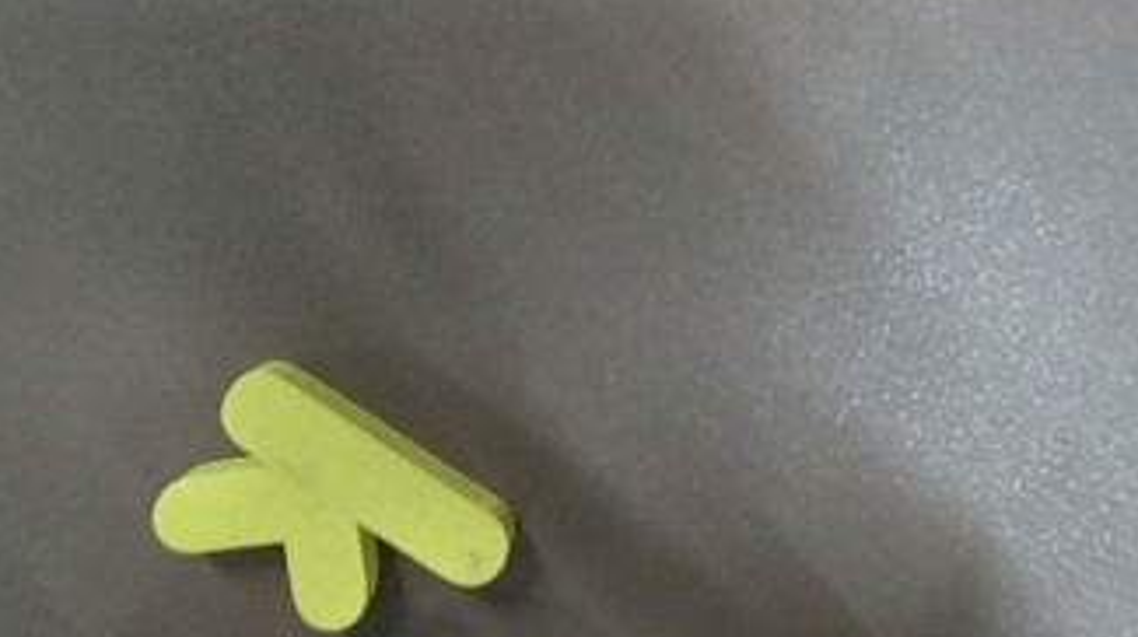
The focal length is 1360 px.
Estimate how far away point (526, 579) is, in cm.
14.7
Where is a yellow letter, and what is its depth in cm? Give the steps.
Position in the image: (327, 498)
Edges: (291, 595), (398, 431)
Size in the image = √((398 - 291)² + (595 - 431)²) = 196 px
Physical size ≈ 2.0 cm
Distance = focal length × physical size / size in the image = 1360 × 2.0 / 196 = 13.9 cm
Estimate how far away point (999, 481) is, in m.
0.145
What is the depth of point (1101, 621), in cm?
14.6
